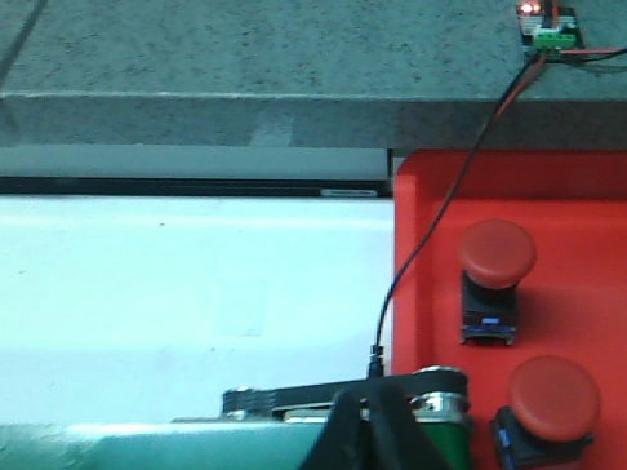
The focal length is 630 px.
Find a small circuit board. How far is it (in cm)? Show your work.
Pixel: (564, 36)
Edge pixels: (520, 34), (578, 23)
Apparent span = sqrt((578 - 520)**2 + (34 - 23)**2) = 59 px
Physical span ~ 3.1 cm
Distance = focal length * physical span / apparent span = 630 * 3.1 / 59 = 33.1 cm
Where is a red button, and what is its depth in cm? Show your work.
Pixel: (555, 395)
Edge pixels: (510, 398), (599, 398)
Apparent span = 599 - 510 = 89 px
Physical span ~ 3.6 cm
Distance = focal length * physical span / apparent span = 630 * 3.6 / 89 = 25.5 cm
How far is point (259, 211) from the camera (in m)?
0.429
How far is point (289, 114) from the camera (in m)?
0.360
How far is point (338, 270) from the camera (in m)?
0.399
